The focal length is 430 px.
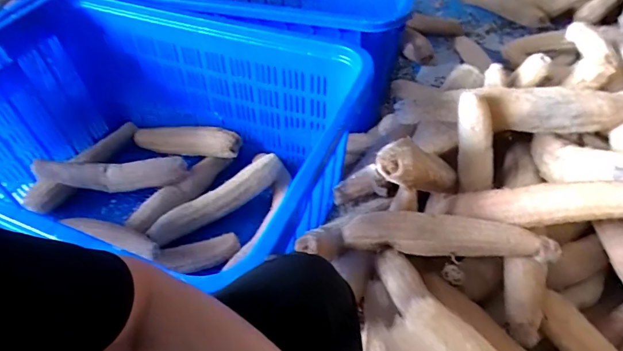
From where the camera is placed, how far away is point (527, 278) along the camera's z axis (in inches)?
27.61

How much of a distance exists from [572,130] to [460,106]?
231mm

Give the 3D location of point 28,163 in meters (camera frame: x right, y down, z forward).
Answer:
(-0.676, -0.028, 1.030)

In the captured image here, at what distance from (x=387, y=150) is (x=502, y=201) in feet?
0.72

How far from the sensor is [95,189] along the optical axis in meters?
1.06

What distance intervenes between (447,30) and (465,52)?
0.16 metres

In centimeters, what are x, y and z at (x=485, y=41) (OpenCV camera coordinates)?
(63.5, -48.8, 156.9)

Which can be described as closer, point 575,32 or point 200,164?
point 575,32

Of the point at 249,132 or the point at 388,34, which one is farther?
the point at 249,132

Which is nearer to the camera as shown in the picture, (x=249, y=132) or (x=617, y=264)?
(x=617, y=264)

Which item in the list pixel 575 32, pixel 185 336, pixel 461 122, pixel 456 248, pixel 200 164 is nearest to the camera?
pixel 185 336

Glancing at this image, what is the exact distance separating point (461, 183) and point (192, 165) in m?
0.68

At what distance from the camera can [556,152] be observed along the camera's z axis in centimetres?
86.2

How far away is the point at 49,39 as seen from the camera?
1018 mm

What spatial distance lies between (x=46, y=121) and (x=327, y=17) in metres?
0.76

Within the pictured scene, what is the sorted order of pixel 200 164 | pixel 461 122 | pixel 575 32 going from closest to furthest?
pixel 461 122 < pixel 575 32 < pixel 200 164

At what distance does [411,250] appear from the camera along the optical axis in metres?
0.76

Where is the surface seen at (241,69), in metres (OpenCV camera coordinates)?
(-0.160, -0.241, 0.979)

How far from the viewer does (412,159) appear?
2.389 ft

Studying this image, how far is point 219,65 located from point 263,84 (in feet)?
0.39

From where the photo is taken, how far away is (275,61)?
3.052 feet

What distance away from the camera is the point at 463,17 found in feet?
5.31

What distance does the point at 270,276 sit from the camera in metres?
0.48
